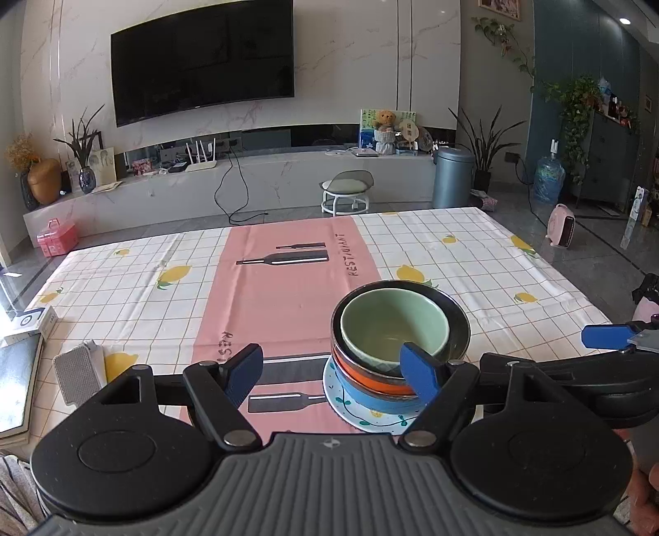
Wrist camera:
<question>For this image, is the camera closer to point (467, 90) or not, when compared with point (343, 41)? (yes/no)</question>
<answer>no</answer>
<question>Estimate the camera's range to point (165, 359). In metres, please.</question>
<answer>~0.37 m</answer>
<question>how far apart point (343, 41) and point (448, 470)
In metres, please.</question>
<answer>~2.14 m</answer>
<question>From the camera's point of view, which is nearer: point (180, 66) or point (448, 470)?</question>
<answer>point (448, 470)</answer>
<question>From point (165, 359), how far is point (180, 66)? In metres, please.</question>
<answer>~1.87 m</answer>
<question>How much distance separates the camera from point (204, 149)? In metres, please.</question>
<answer>~1.77 m</answer>
